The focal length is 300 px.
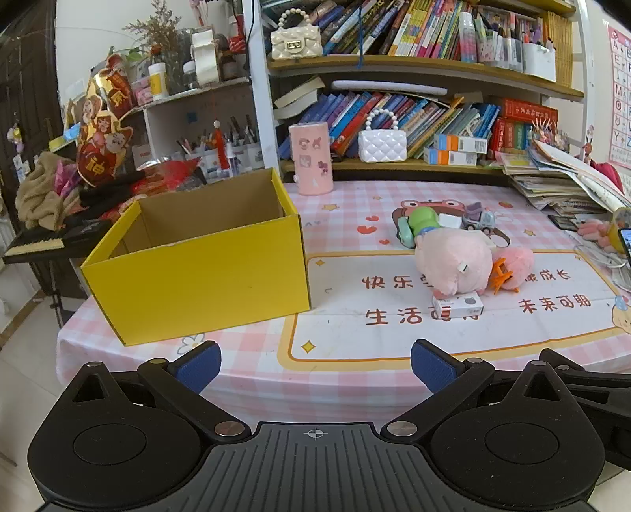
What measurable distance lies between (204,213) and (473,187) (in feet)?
2.041

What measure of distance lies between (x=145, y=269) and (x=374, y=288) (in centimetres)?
26.0

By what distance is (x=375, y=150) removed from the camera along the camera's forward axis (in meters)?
0.688

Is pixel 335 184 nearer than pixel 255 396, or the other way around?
pixel 255 396

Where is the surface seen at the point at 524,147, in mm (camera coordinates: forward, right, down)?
(705, 656, -394)

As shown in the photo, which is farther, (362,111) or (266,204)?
(362,111)

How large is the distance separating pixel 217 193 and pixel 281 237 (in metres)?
0.221

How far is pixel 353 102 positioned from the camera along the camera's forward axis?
685mm

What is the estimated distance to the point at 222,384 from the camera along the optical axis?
0.267m

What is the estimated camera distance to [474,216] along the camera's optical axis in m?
0.445

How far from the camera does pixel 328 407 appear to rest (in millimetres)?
258

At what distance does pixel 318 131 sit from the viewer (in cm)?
57.2

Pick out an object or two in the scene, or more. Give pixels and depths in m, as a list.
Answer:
- worktop (355, 347): 0.281 m
- yellow box (197, 272): 0.274 m

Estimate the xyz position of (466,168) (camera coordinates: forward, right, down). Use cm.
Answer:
(67.2, 39.1, -27.0)

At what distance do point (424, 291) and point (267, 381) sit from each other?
210 mm

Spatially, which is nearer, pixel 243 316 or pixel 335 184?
pixel 243 316

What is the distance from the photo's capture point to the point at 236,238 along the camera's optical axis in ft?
0.874

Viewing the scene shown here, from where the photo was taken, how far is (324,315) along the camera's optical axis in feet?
1.061
